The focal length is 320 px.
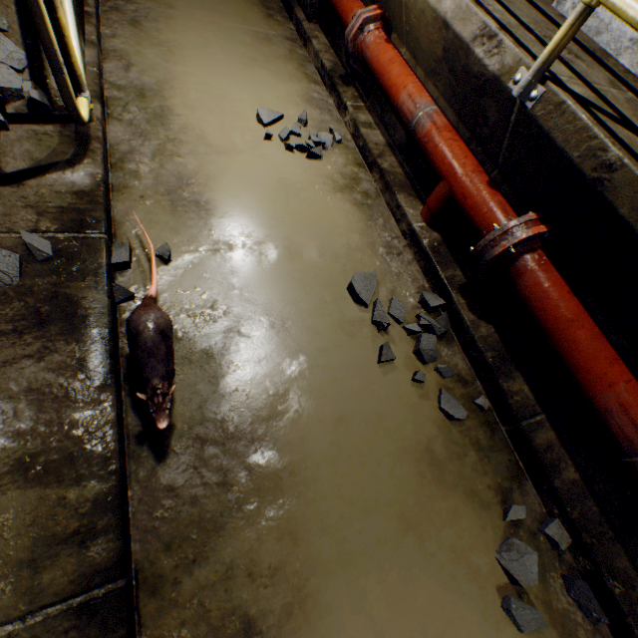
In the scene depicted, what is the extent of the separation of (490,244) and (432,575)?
143cm

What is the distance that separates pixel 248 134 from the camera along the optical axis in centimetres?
217

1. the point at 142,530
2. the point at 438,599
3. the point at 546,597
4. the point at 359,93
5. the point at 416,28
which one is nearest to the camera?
the point at 142,530

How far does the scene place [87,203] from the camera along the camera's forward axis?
4.65 feet

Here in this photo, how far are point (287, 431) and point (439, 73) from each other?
7.35ft

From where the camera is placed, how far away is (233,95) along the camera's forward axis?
234 centimetres

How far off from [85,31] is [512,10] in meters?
2.53

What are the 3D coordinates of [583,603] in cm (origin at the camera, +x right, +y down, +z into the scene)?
(106, 114, 128)

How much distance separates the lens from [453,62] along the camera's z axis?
176cm

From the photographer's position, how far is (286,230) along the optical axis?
6.07ft

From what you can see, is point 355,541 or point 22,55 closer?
point 355,541

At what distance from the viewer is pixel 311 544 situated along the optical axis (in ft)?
3.79

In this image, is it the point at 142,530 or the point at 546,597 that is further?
the point at 546,597

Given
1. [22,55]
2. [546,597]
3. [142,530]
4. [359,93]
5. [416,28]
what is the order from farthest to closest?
[359,93] → [416,28] → [22,55] → [546,597] → [142,530]

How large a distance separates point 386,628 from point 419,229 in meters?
1.90

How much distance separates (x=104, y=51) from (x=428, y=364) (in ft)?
9.61

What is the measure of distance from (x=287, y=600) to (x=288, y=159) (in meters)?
2.30

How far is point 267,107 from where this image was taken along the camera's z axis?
2.39 metres

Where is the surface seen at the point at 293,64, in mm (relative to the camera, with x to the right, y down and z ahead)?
(-224, -2249, 2816)

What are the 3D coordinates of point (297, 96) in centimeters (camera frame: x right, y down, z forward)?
(-17, -180, 258)

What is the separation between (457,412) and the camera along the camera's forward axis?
5.07ft

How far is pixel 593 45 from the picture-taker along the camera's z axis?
1.91 metres

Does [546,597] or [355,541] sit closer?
[355,541]
